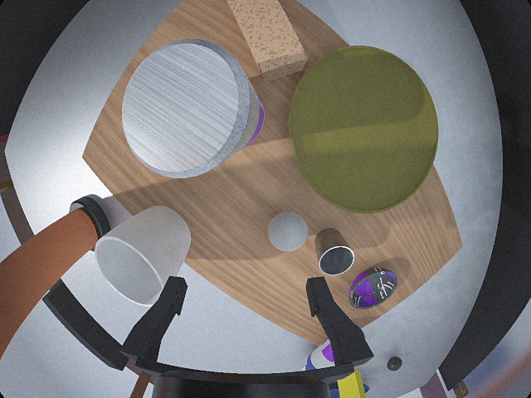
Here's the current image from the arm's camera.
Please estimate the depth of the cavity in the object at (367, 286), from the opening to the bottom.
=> ~0.017 m
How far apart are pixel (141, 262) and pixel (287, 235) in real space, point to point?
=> ~0.187 m
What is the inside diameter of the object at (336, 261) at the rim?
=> ~0.035 m
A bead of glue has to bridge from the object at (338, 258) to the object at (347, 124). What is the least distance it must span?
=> ~0.028 m
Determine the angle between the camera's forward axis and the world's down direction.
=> ~20°
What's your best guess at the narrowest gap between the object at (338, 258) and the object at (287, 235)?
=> ~0.017 m
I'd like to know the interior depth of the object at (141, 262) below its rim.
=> ~0.084 m
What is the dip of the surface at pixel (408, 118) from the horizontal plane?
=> ~0°
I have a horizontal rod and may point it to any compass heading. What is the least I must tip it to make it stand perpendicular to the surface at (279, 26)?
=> ~90°
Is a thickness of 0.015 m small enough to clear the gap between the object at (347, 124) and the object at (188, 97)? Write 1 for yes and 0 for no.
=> 1
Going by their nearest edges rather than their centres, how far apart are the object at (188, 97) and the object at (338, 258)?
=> ~0.122 m
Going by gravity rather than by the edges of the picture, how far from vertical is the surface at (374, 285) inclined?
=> ~90°
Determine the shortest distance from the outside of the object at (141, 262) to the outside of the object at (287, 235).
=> ~0.094 m
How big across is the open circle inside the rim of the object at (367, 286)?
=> ~0.065 m
